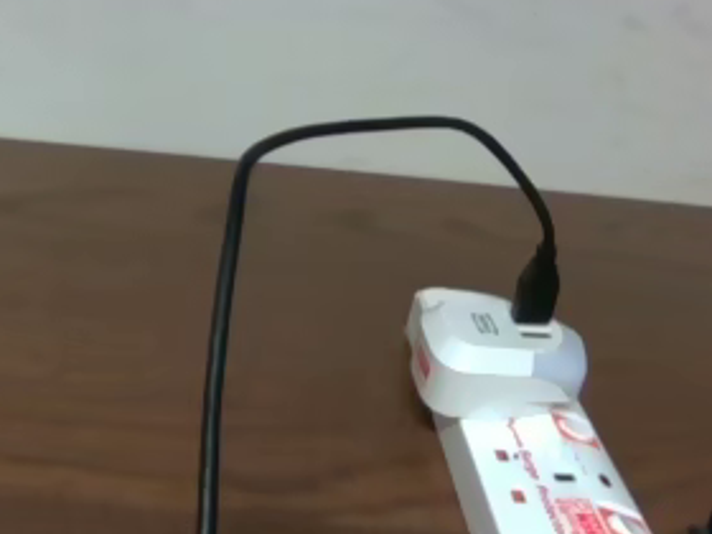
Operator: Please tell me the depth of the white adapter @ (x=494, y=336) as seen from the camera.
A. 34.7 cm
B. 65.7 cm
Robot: A
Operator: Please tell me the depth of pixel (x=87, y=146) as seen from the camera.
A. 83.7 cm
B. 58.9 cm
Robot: B
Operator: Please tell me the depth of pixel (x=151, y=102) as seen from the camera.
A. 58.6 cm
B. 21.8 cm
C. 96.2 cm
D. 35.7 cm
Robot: A
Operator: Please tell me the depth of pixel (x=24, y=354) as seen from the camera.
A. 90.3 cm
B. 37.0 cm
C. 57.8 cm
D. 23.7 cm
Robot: B
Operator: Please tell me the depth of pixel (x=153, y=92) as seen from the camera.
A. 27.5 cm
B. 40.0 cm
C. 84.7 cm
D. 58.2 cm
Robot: D
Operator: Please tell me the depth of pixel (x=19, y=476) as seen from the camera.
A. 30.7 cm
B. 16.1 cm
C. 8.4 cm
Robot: A
